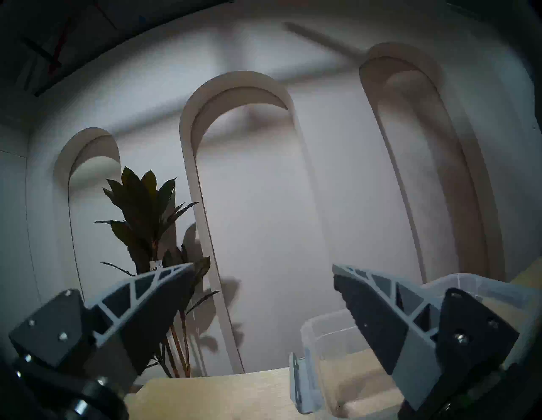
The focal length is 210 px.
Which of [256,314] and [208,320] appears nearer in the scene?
[208,320]

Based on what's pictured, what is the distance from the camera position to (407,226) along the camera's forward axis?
122.5cm

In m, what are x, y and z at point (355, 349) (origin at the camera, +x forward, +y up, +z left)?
(0.306, -0.231, -0.144)

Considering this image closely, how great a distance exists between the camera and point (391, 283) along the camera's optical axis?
3.02 inches

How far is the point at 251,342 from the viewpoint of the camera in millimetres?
1400

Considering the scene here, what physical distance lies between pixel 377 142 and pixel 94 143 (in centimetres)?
232.4

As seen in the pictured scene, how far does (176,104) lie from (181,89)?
12.3 centimetres

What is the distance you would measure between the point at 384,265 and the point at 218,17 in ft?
7.453

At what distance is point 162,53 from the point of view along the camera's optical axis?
1.449 metres

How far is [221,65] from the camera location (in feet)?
4.588

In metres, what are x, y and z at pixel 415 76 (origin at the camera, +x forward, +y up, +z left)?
(1.513, 1.145, -1.279)

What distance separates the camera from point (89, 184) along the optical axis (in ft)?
5.265

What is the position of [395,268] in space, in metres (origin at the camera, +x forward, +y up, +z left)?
(1.215, -0.376, -0.800)

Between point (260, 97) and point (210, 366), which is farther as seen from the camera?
point (260, 97)

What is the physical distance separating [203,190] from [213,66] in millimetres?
919

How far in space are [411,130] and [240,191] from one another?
1410 millimetres

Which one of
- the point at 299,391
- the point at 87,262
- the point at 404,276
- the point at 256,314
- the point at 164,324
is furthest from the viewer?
the point at 87,262

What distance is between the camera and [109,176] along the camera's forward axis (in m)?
1.586

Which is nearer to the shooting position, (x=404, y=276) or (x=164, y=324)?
(x=164, y=324)

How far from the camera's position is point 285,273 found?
142.4cm

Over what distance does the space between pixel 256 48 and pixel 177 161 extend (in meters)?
1.017

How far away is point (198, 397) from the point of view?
1.202 ft

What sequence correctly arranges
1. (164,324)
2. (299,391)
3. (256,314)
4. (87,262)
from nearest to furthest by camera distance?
(164,324), (299,391), (256,314), (87,262)
